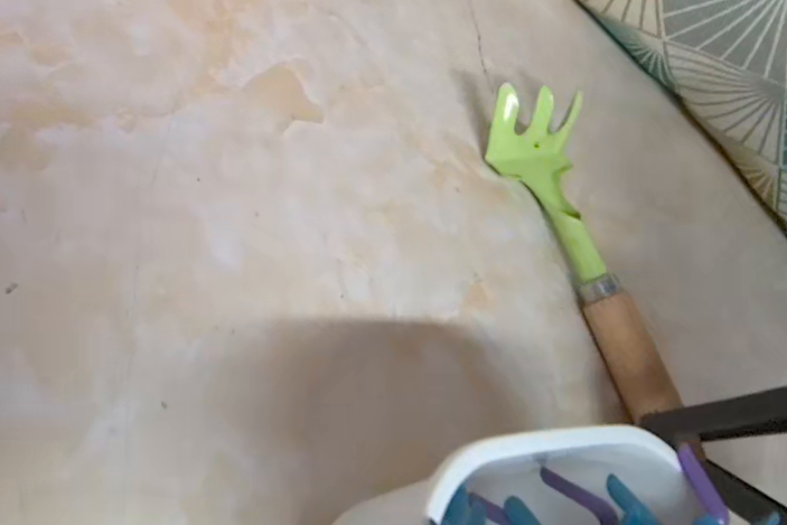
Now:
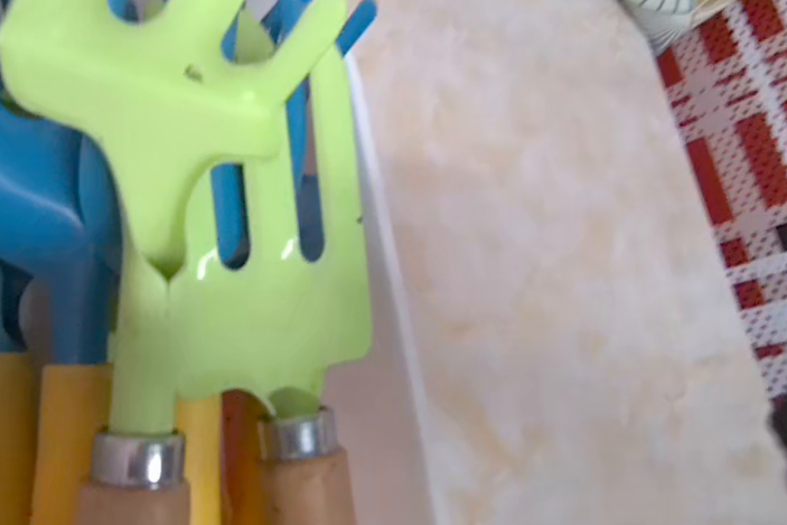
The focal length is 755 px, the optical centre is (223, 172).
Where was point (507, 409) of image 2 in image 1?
out of view
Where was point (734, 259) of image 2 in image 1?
out of view
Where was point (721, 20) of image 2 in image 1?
out of view
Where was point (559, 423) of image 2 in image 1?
out of view
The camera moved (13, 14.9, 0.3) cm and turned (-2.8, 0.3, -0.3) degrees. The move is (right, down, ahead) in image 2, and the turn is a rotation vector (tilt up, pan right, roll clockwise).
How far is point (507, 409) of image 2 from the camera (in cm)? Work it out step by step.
Match in image 1: out of view, so can't triangulate
Depth by eye ≈ 35.0 cm
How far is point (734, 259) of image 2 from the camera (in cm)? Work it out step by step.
Match in image 1: out of view, so can't triangulate
Depth by eye ≈ 58.6 cm
